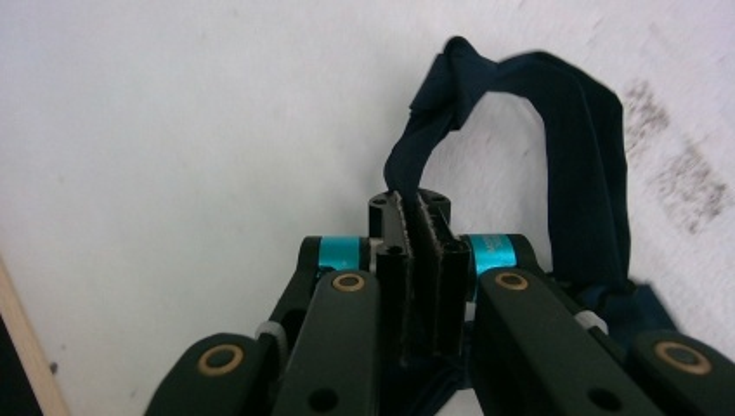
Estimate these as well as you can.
Estimate the camera's range to the dark navy fabric strap at (553, 148). (Unit: centimetres) That's 12 centimetres.
